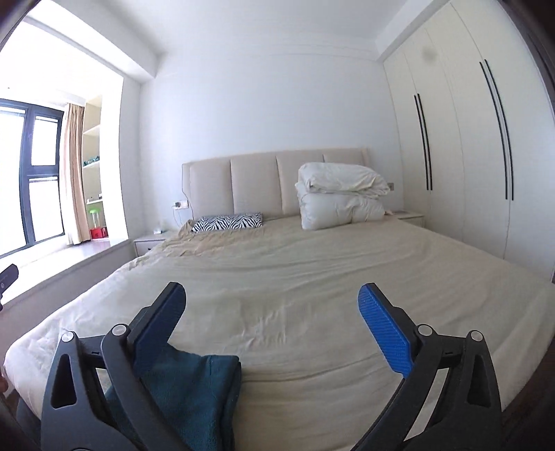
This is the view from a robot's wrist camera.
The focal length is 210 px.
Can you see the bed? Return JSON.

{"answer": true}

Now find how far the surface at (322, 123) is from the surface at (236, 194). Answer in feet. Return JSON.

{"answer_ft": 4.0}

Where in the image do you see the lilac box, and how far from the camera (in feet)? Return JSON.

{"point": null, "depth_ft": null}

